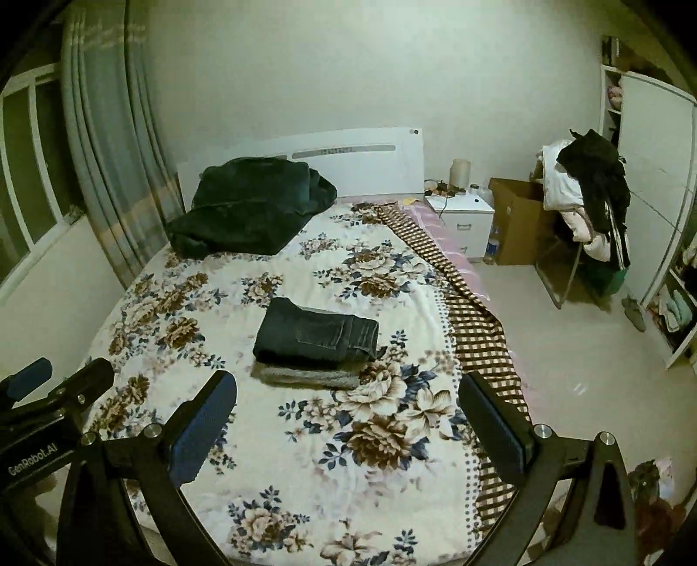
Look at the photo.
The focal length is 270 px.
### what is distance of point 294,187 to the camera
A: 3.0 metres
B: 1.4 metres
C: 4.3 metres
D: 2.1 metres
B: 1.4 metres

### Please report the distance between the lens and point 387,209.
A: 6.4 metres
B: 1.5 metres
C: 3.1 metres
B: 1.5 metres

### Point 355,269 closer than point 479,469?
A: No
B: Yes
A: No

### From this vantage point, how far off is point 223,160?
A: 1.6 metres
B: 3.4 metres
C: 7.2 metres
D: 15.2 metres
A: 1.6 metres

